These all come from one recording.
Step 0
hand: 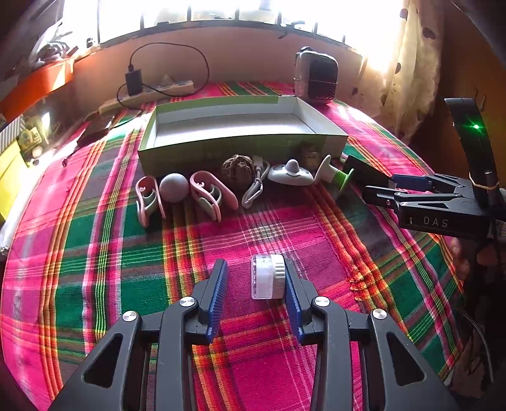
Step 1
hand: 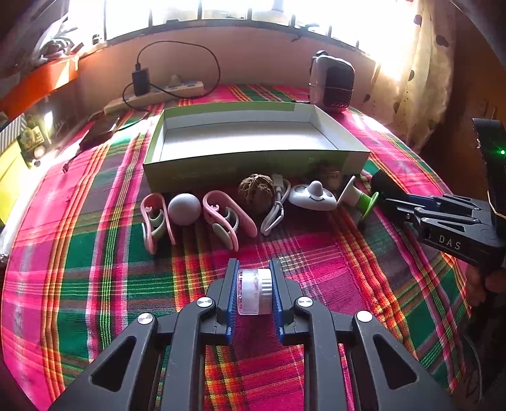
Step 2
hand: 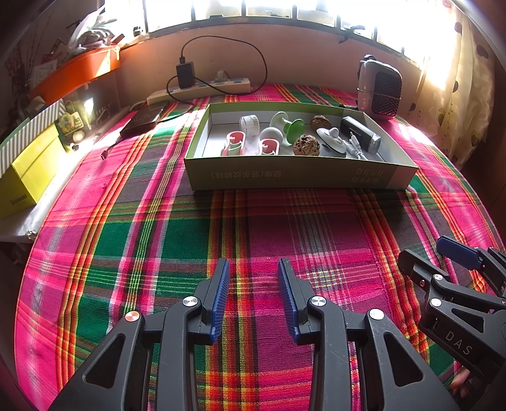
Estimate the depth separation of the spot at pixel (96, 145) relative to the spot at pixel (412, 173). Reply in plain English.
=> Close to 4.3 in.
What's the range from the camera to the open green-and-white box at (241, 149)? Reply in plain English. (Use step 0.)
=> Its depth is about 7.3 in.
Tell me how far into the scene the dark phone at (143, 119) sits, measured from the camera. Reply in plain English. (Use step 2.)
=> 11.4 in or so.
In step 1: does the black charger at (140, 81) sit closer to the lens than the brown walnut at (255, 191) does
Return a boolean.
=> false
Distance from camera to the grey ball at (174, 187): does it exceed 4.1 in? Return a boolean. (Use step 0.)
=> true
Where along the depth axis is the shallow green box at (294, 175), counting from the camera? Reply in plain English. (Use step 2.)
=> Close to 6.4 in.
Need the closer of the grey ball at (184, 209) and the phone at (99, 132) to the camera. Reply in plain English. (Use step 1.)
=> The grey ball.
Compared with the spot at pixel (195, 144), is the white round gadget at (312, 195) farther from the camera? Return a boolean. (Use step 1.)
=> false
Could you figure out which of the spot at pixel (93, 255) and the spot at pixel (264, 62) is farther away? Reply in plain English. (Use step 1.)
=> That's the spot at pixel (264, 62).
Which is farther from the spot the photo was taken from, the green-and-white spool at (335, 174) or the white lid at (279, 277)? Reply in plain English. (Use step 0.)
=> I'd go with the green-and-white spool.
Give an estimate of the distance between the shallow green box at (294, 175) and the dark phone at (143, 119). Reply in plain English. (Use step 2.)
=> Around 12.2 in, point to point.
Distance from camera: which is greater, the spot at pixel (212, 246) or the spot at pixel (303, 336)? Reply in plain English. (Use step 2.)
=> the spot at pixel (212, 246)
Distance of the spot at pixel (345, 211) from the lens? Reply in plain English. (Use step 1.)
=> It's 6.8 in away.
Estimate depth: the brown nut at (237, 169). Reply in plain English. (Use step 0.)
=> It's roughly 6.2 in from the lens.
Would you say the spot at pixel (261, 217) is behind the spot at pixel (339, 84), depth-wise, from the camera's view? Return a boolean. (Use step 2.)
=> false
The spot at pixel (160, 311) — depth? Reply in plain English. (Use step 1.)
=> Approximately 4.1 in.
